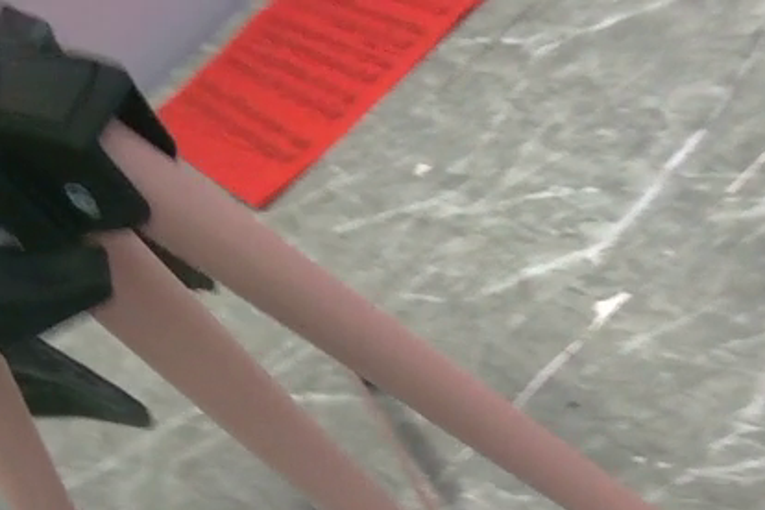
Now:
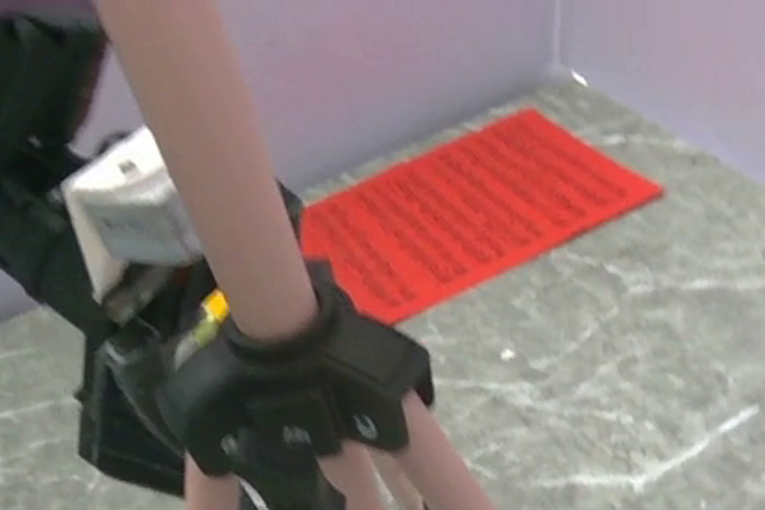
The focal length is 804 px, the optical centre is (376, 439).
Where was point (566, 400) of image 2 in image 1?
[495, 194]
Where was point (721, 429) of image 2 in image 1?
[669, 167]
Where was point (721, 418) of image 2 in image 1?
[666, 155]
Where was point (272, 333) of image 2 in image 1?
moved
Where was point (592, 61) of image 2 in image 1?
out of view
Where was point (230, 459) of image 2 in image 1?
moved
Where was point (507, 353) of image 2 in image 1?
[421, 168]
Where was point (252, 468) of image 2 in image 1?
moved
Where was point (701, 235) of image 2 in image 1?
out of view
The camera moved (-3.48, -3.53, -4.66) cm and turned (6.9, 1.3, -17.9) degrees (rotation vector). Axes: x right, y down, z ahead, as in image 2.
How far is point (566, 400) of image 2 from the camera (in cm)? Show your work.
In image 1: (495, 194)
Lens distortion: small
Corrected for the turn = (495, 194) rotated by (-6.9, -1.3, 17.9) degrees = (527, 339)
Parallax in y = 339 - 400 = -61 px
Pixels from centre = 339 - 439 = -100 px
Depth = (focal length * move down - pixels from centre * move ahead) / parallax = (804 * (-3.53) - (-100) * (-4.66)) / (-61) = (-2838.12 - 466) / (-61) = -3304.12 / (-61) = 54.2 cm
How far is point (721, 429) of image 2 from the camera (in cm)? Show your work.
In image 1: (669, 167)
Lens distortion: small
Corrected for the turn = (669, 167) rotated by (-6.9, -1.3, 17.9) degrees = (694, 367)
Parallax in y = 367 - 429 = -62 px
Pixels from centre = 367 - 439 = -72 px
Depth = (focal length * move down - pixels from centre * move ahead) / parallax = (804 * (-3.53) - (-72) * (-4.66)) / (-62) = (-2838.12 - 335.52) / (-62) = -3173.64 / (-62) = 51.2 cm
